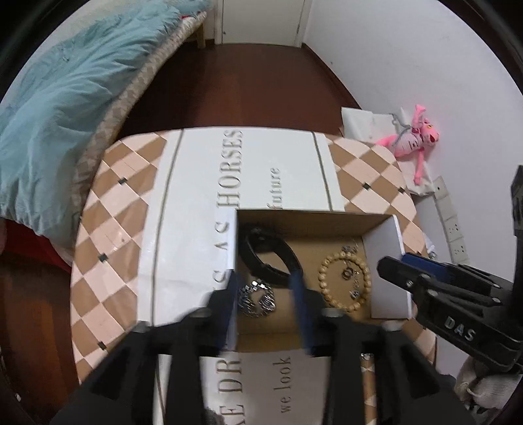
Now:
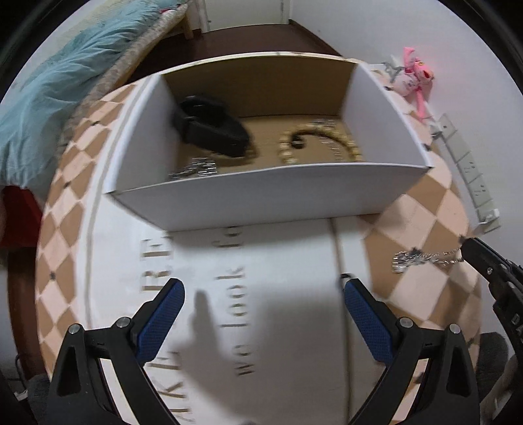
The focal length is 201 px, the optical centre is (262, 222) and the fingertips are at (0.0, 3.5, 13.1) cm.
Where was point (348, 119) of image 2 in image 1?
[369, 247]
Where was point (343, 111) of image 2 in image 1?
[366, 238]
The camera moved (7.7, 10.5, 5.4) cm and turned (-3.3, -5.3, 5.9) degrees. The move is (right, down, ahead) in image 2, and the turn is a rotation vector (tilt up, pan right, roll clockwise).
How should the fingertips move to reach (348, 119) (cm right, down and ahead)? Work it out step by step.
Same point in image 1: (369, 247)
Lens distortion: too large to triangulate
Depth ≈ 16.7 cm
Right of the camera ≈ 8.5 cm
Down from the camera ≈ -10.2 cm
Offset = (right, down, depth) - fingertips = (8.5, -10.2, 16.7) - (0.0, 3.5, 13.1) = (8.5, -13.7, 3.6) cm
Would closing now pinch that exact spot? no
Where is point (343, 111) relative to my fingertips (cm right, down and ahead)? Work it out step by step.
Same point in image 1: (366, 238)
Lens distortion: too large to triangulate
Depth ≈ 17.2 cm
Right of the camera ≈ 8.3 cm
Down from the camera ≈ -11.4 cm
Offset = (right, down, depth) - fingertips = (8.3, -11.4, 17.2) - (0.0, 3.5, 13.1) = (8.3, -14.9, 4.1) cm
Would closing now pinch that exact spot? no
